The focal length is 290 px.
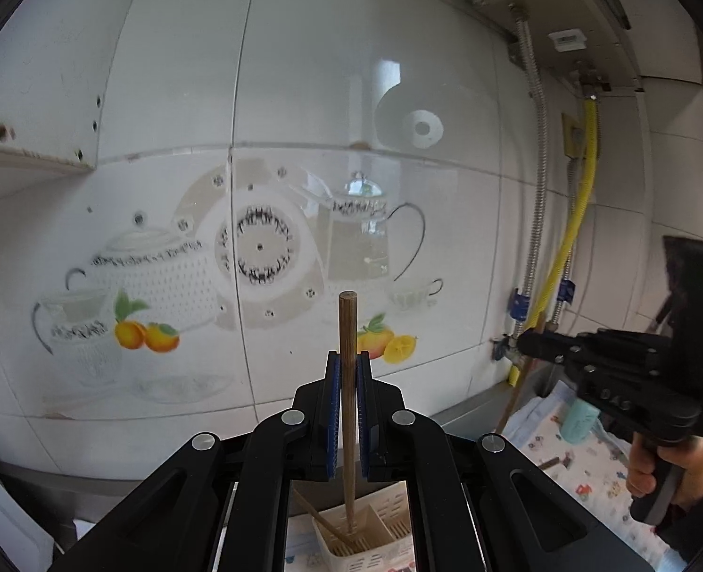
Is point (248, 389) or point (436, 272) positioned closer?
point (248, 389)

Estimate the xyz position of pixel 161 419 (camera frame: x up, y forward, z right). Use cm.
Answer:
(-14.1, 23.5, -20.0)

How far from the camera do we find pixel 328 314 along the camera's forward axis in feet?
0.937

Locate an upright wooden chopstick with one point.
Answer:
[348,340]

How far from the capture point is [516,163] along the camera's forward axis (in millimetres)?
348

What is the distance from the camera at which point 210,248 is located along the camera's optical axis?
0.221 m

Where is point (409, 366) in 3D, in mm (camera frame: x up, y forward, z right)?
(-103, 357, 75)

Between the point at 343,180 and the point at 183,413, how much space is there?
11.16 inches

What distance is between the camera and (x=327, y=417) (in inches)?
3.34

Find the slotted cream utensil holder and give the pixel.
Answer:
(370, 543)

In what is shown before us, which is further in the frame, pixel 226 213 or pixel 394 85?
pixel 394 85

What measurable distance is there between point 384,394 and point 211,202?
0.654ft

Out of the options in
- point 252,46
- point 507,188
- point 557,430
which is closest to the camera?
point 252,46

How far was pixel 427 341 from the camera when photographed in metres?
0.358

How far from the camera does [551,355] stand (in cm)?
16.2

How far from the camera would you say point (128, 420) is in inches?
8.56

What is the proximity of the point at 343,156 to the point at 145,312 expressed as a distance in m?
0.226

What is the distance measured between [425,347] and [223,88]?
362 millimetres

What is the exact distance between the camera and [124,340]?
0.663 feet
